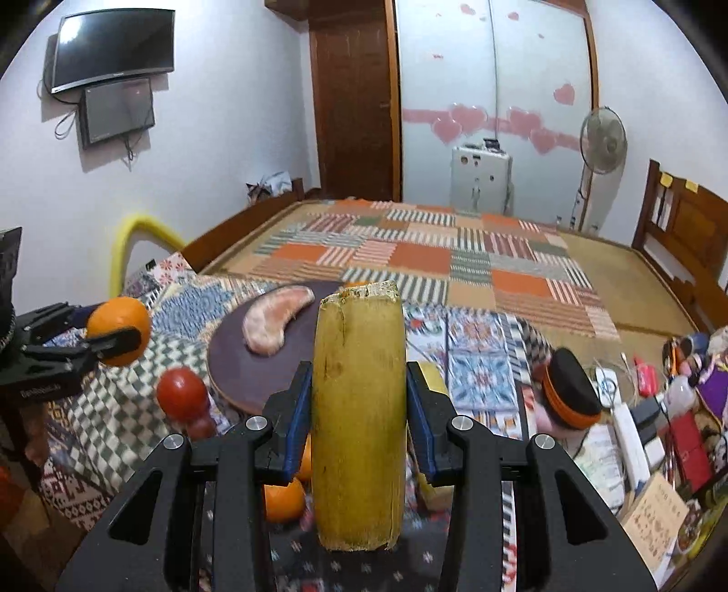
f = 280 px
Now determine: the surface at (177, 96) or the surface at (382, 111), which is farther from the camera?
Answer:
the surface at (382, 111)
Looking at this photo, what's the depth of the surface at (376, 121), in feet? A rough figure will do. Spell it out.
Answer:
seven feet
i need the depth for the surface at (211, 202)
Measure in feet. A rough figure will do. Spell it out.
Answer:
five feet
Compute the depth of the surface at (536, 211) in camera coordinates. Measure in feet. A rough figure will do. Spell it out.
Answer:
six feet
